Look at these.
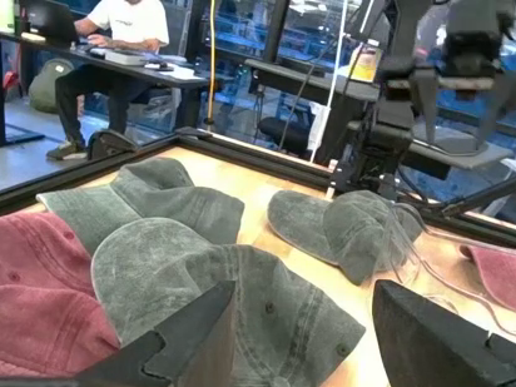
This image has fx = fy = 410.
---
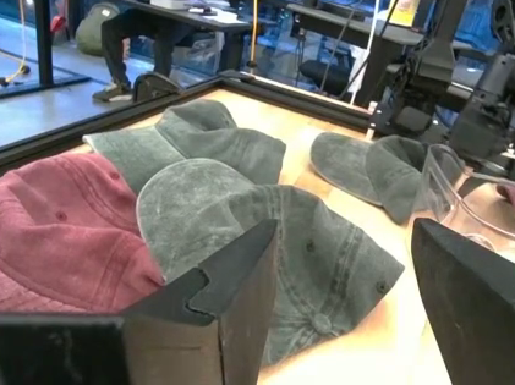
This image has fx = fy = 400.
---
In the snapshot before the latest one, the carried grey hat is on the right.
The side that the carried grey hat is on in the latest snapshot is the right.
